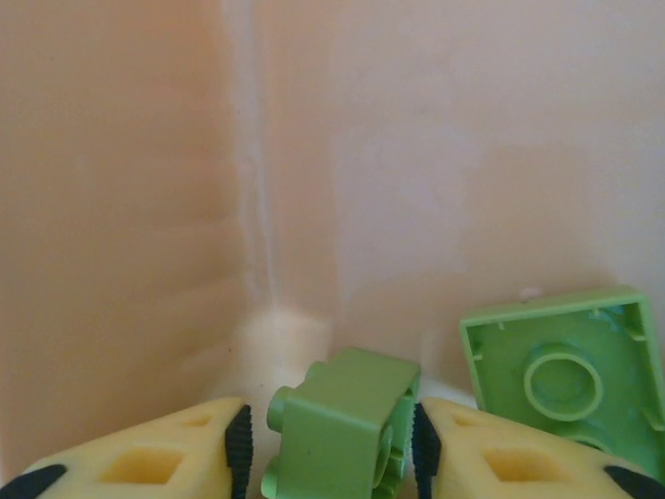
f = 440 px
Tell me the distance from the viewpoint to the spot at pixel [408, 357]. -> 0.104 m
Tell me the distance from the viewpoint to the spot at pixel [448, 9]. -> 0.092 m
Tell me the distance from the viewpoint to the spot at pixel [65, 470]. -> 0.061 m
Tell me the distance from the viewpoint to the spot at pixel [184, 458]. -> 0.066 m
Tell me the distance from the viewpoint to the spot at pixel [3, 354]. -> 0.063 m
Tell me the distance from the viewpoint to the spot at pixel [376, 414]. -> 0.079 m
